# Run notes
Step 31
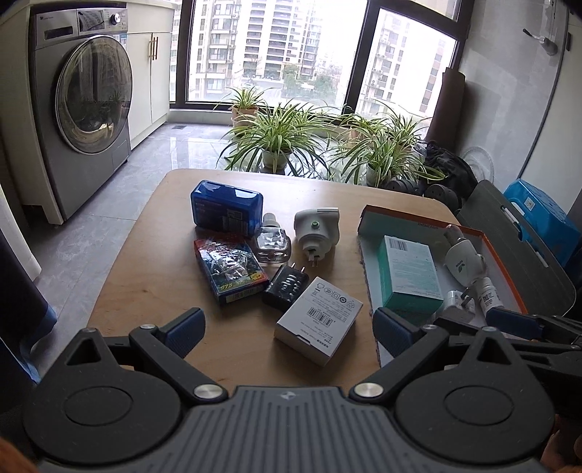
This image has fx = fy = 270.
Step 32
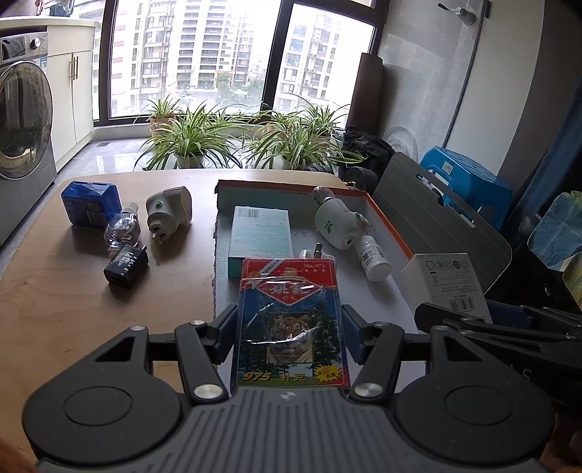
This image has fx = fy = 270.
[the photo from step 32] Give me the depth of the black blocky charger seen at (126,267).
I'd estimate 0.241 m.
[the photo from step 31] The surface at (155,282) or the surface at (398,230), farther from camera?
I think the surface at (398,230).
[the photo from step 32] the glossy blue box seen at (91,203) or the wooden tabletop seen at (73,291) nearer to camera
The wooden tabletop is closer.
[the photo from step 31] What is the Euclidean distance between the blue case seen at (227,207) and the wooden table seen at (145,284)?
0.131 m
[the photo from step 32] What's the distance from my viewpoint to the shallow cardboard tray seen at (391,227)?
It's about 0.339 m away.
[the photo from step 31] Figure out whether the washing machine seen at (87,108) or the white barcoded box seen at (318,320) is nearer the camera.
Should be the white barcoded box.
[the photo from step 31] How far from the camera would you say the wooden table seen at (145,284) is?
Close to 0.266 m.
